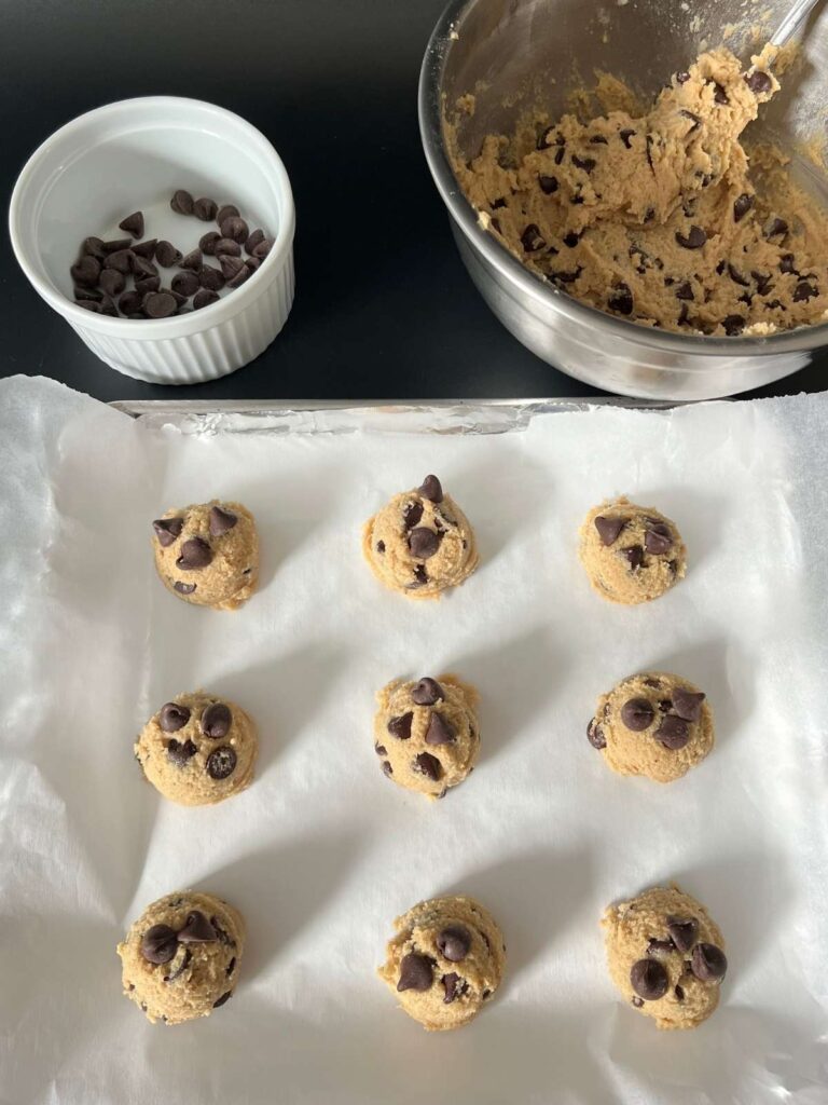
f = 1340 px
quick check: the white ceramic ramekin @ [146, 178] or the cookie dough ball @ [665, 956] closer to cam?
Weighing the white ceramic ramekin @ [146, 178] against the cookie dough ball @ [665, 956] for camera distance, the nearer is the cookie dough ball.

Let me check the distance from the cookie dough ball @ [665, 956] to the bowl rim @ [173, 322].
The segment joining the cookie dough ball @ [665, 956] and the bowl rim @ [173, 322] has a length of 23.9 centimeters.

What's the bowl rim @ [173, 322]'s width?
Side to side, the width of the bowl rim @ [173, 322] is about 8.8 centimeters.

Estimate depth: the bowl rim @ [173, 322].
Looking through the camera, the bowl rim @ [173, 322] is about 40.5 centimeters away.

